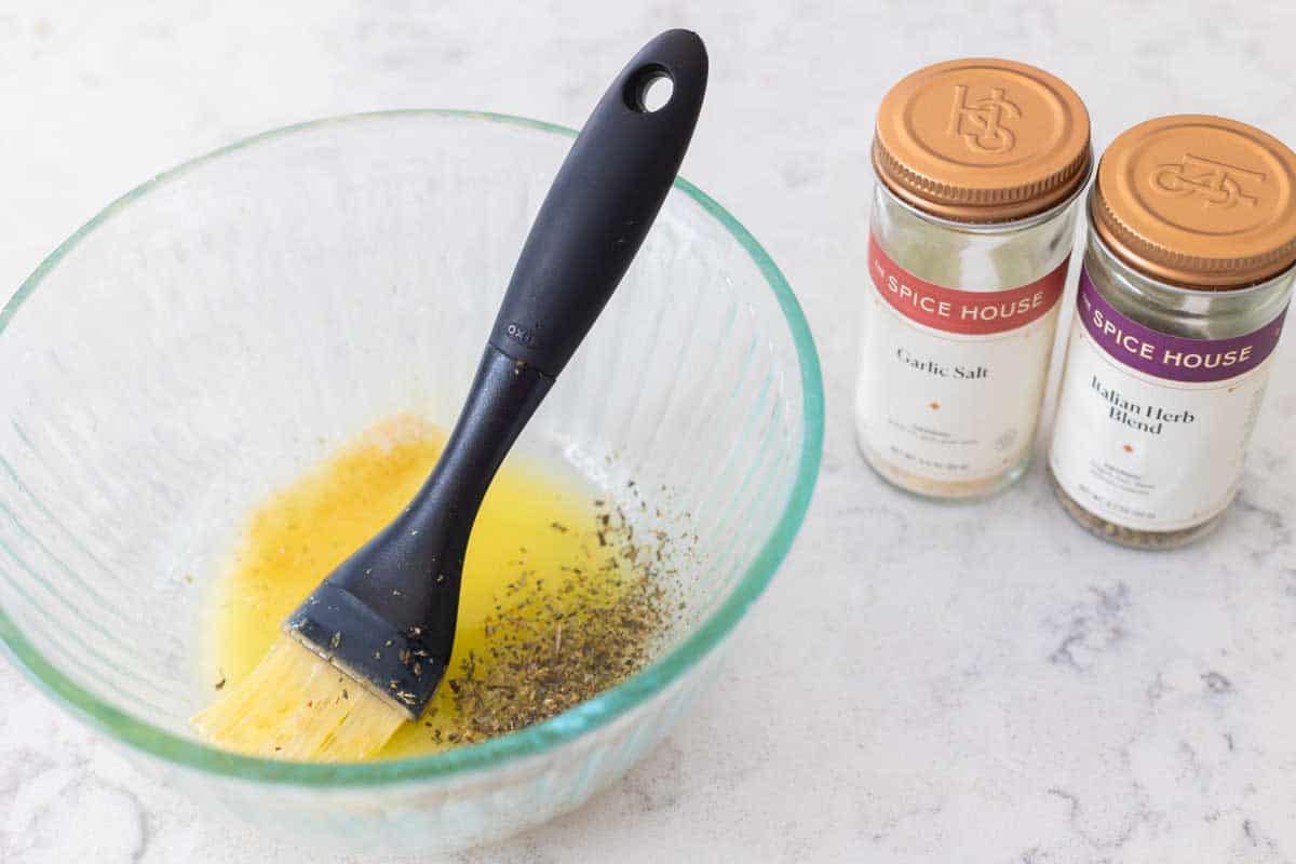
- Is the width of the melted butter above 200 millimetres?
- no
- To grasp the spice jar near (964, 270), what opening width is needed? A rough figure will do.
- about 42 millimetres
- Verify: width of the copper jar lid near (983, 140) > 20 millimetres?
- yes
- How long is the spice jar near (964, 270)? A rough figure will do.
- about 97 millimetres
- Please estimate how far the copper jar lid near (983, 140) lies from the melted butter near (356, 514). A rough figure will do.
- about 177 millimetres
